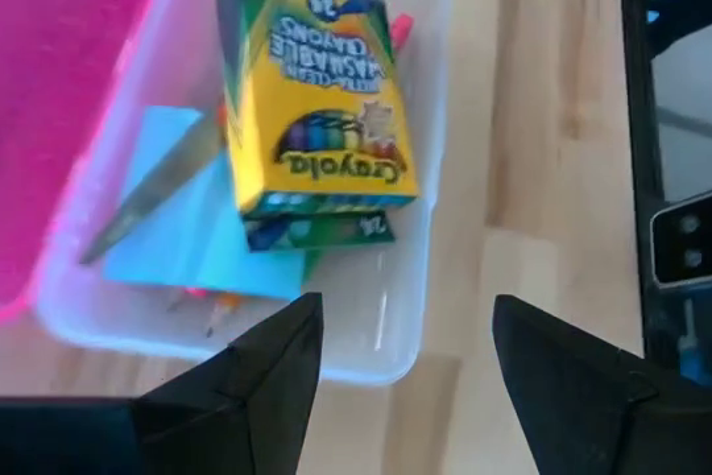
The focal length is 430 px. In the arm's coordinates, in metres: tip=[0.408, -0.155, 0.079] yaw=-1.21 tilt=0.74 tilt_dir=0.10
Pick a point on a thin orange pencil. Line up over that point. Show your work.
Thin orange pencil: pixel (216, 310)
Where the gripper would land: (351, 355)
Error right in the image: about -0.062 m
Error up in the image: about 0.017 m
Image right, in the arm's axes = (cos(yaw), sin(yaw)) = (cos(-1.21), sin(-1.21)) = (0.353, -0.936)
Image up, in the arm's axes = (-sin(yaw), cos(yaw)) = (0.936, 0.353)
Move = error right * image right + error up * image up = -0.062 * (0.353, -0.936) + 0.017 * (0.936, 0.353) = (-0.006, 0.064) m
Target = tip + move = (0.408, -0.155) + (-0.006, 0.064) = (0.402, -0.091) m
Length of the move = sqrt((-0.006)^2 + 0.064^2) = 0.064 m
Already lined up (within 0.02 m)? 0.064 >= 0.02, so no
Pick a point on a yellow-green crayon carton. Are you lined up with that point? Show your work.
Yellow-green crayon carton: pixel (322, 119)
Where the gripper would land: (351, 355)
Error right in the image: about -0.024 m
Error up in the image: about 0.074 m
Image right, in the arm's axes = (cos(yaw), sin(yaw)) = (cos(-1.21), sin(-1.21)) = (0.353, -0.936)
Image up, in the arm's axes = (-sin(yaw), cos(yaw)) = (0.936, 0.353)
Move = error right * image right + error up * image up = -0.024 * (0.353, -0.936) + 0.074 * (0.936, 0.353) = (0.061, 0.049) m
Target = tip + move = (0.408, -0.155) + (0.061, 0.049) = (0.469, -0.106) m
Length of the move = sqrt(0.061^2 + 0.049^2) = 0.078 m
Lined up (within 0.02 m)? 0.078 >= 0.02, so no
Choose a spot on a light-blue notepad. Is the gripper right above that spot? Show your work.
Light-blue notepad: pixel (185, 238)
Where the gripper would land: (351, 355)
Error right in the image: about -0.071 m
Error up in the image: about 0.036 m
Image right, in the arm's axes = (cos(yaw), sin(yaw)) = (cos(-1.21), sin(-1.21)) = (0.353, -0.936)
Image up, in the arm's axes = (-sin(yaw), cos(yaw)) = (0.936, 0.353)
Move = error right * image right + error up * image up = -0.071 * (0.353, -0.936) + 0.036 * (0.936, 0.353) = (0.009, 0.079) m
Target = tip + move = (0.408, -0.155) + (0.009, 0.079) = (0.417, -0.076) m
Length of the move = sqrt(0.009^2 + 0.079^2) = 0.080 m
Lined up (within 0.02 m)? 0.080 >= 0.02, so no
